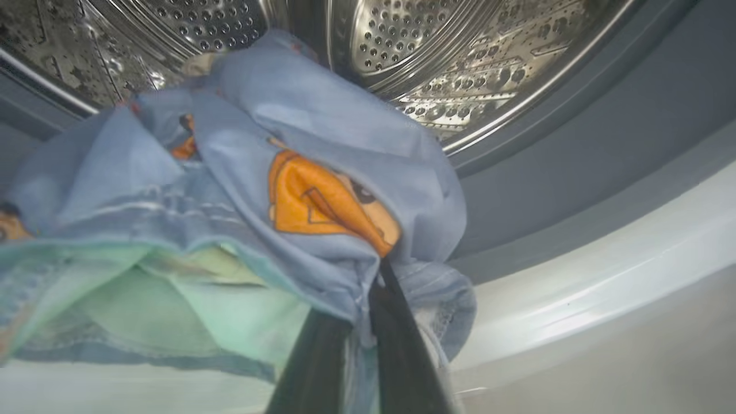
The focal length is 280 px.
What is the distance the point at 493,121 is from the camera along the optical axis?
0.175 metres

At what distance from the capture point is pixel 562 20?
9.89 inches

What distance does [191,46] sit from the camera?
325 millimetres

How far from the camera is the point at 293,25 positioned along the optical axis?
33.9cm

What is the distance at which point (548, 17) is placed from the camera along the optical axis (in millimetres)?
264

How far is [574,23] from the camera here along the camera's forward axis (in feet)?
0.786
